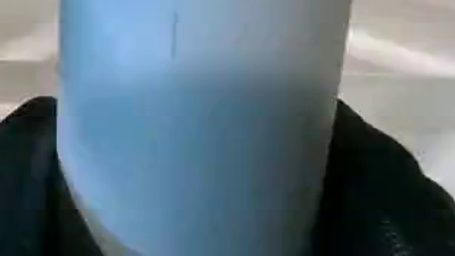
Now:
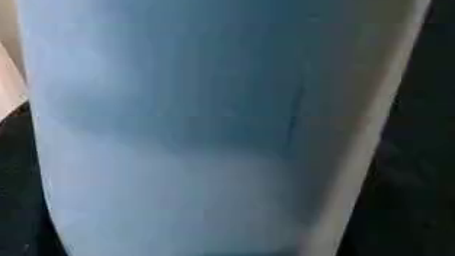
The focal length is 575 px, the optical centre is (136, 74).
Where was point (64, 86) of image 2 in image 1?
moved
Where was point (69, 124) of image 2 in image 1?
moved
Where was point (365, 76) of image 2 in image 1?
on the gripper
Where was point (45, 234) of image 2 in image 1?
on the gripper
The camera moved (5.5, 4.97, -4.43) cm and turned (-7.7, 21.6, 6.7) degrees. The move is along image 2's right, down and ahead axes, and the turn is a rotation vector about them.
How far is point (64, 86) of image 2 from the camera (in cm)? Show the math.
Match in image 1: it moved, so can't triangulate
Depth ≈ 6.0 cm
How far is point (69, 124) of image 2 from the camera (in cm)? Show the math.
Match in image 1: it moved, so can't triangulate
Depth ≈ 6.3 cm
